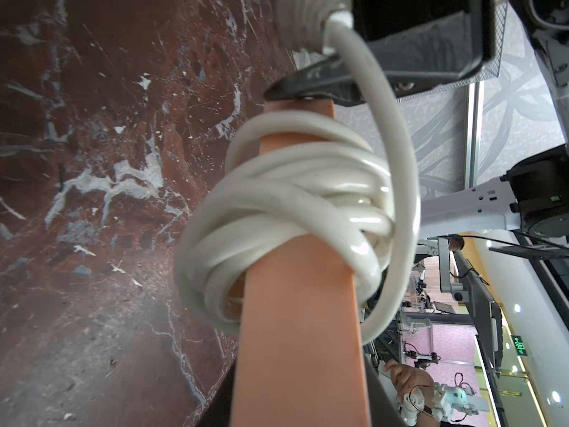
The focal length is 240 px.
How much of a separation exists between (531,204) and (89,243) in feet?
1.558

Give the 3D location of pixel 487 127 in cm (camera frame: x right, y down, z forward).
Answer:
(51.7, -20.4, 56.5)

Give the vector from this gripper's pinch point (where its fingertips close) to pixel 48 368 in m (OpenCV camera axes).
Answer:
(-0.140, 0.032, 0.051)

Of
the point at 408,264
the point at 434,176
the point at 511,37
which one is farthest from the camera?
the point at 434,176

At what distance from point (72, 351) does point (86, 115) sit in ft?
0.467

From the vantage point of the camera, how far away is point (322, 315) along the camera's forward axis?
6.0 cm

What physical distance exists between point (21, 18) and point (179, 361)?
0.804 ft

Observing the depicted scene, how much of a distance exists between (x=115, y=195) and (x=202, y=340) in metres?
0.146

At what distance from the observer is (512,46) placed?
46.6 centimetres

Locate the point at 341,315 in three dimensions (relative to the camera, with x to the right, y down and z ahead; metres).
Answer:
(0.015, 0.024, 0.060)

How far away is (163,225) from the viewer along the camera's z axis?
0.217m

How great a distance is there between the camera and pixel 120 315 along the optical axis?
0.180 meters

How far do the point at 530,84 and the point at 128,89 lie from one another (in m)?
0.758

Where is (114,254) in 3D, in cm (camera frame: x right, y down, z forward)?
(-12.1, 2.8, 18.1)

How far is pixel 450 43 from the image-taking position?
9.0cm

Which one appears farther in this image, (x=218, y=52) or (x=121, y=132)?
(x=218, y=52)

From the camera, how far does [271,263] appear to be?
0.066 m

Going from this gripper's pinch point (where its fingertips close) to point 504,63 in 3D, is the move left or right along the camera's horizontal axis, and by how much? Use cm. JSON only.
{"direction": "right", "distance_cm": 47.8}

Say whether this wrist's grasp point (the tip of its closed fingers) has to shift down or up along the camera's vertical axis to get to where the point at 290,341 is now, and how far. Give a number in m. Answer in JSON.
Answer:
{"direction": "up", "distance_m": 0.021}

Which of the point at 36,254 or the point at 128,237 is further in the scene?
the point at 128,237

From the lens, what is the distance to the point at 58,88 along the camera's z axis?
0.163 meters

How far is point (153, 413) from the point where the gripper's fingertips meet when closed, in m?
0.173

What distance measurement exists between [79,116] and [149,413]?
0.207 metres

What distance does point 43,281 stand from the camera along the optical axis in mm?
148

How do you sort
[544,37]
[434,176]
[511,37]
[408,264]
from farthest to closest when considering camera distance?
[434,176], [511,37], [544,37], [408,264]

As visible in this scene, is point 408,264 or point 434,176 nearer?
point 408,264

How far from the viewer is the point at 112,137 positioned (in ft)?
0.615
